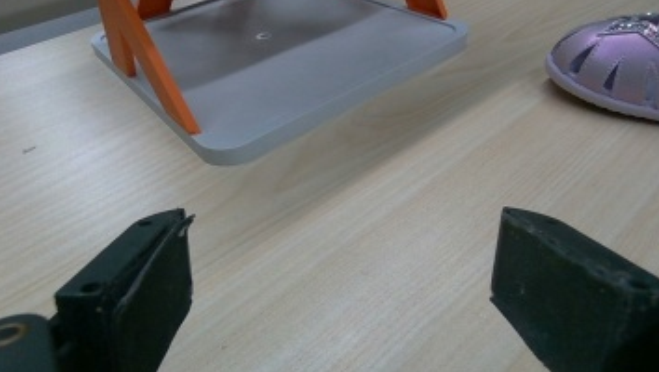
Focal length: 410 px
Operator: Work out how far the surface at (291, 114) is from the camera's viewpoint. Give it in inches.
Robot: 10 in
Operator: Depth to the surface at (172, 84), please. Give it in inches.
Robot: 9 in
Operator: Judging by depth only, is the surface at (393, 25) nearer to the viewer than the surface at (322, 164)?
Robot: no
